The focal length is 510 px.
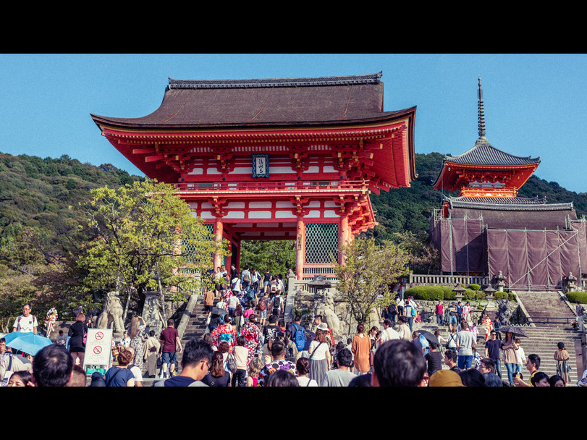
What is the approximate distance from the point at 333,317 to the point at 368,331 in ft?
4.40

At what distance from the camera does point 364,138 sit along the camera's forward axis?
21948mm

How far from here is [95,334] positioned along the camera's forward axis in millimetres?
9555

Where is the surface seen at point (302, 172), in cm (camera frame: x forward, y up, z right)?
(2309, 214, 43)

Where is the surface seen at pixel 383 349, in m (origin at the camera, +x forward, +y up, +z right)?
(3.22, -0.82, 0.57)

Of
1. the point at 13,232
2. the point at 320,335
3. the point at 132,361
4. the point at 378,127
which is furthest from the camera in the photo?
the point at 13,232

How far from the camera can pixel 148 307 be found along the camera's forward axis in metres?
17.0

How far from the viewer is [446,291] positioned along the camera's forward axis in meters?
23.9

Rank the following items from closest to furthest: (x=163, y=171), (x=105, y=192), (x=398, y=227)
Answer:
(x=105, y=192) < (x=163, y=171) < (x=398, y=227)

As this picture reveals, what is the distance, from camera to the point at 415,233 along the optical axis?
59859mm

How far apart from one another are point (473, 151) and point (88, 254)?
3565 centimetres

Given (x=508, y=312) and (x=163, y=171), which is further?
(x=163, y=171)

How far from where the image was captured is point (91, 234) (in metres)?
18.6

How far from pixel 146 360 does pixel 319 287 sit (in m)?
8.47

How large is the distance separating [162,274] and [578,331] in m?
15.0

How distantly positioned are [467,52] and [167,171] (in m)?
25.4

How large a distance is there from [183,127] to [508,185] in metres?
29.5

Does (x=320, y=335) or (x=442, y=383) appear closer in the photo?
(x=442, y=383)

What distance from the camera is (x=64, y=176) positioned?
7273 cm

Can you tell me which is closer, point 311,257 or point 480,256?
point 311,257

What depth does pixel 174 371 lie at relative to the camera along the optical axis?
37.2ft

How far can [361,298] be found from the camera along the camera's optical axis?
1724cm

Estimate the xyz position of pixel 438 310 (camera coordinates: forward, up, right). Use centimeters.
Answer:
(2066, -369, 596)
